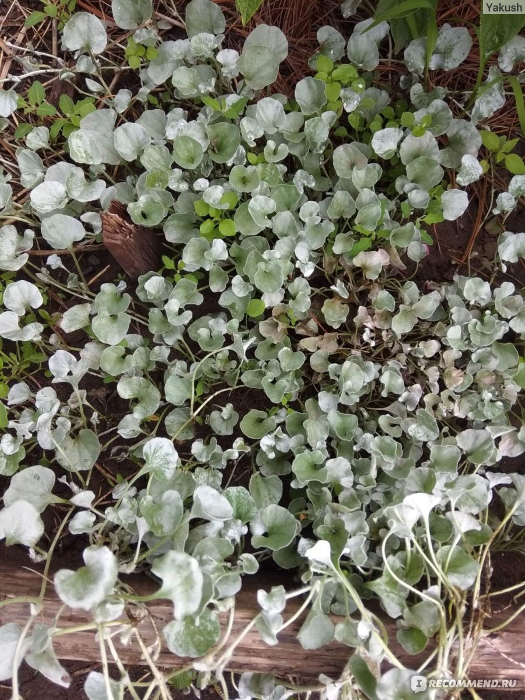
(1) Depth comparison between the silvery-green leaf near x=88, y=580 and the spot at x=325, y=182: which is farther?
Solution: spot at x=325, y=182
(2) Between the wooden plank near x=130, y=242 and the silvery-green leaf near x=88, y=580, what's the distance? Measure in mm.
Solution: 234
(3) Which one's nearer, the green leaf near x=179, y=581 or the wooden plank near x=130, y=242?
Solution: green leaf
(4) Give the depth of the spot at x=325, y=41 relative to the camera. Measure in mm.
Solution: 538
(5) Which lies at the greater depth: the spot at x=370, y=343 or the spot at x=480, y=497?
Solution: spot at x=370, y=343
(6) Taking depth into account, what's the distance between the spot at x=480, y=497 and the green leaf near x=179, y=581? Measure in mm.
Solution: 196
